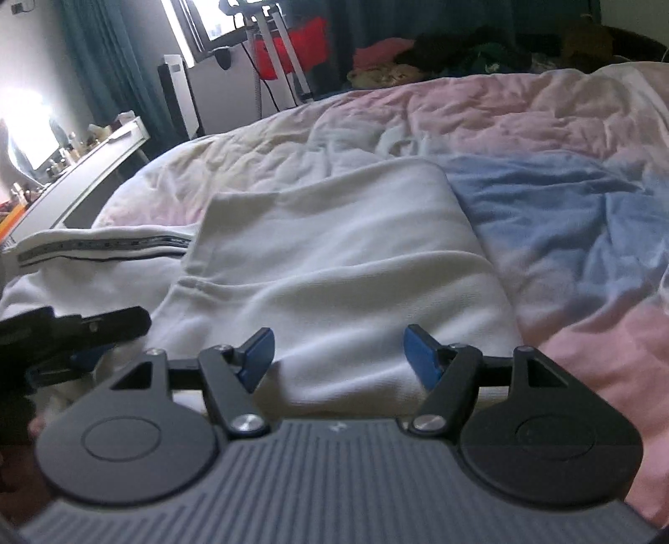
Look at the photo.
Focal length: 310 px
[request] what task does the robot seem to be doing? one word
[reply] folding
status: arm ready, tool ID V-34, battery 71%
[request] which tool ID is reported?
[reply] V-34
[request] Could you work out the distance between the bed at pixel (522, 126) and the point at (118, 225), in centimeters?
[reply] 65.4
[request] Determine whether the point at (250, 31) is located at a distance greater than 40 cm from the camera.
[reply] Yes
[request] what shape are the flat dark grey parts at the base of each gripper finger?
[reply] They are round, like flat discs.
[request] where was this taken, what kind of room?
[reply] a bedroom
